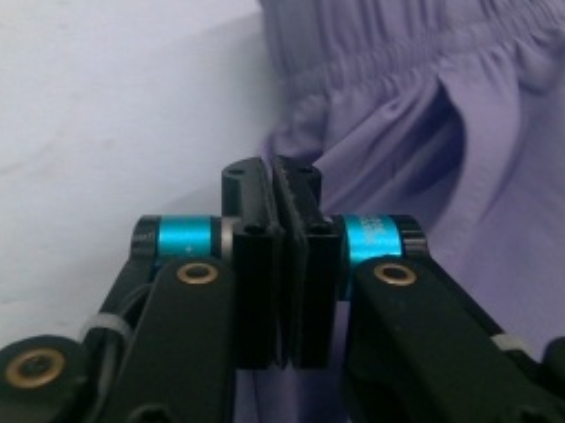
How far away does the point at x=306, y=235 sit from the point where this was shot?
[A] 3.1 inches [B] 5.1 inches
A
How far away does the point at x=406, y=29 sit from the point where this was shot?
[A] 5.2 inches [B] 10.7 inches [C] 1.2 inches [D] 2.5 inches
A
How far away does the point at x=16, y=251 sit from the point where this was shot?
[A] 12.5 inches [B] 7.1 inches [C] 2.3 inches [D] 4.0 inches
D
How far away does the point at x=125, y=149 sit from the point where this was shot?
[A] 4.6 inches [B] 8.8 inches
A
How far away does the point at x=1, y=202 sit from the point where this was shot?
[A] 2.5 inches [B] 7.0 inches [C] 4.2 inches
C
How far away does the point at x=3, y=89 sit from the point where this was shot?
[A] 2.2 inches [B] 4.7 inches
B
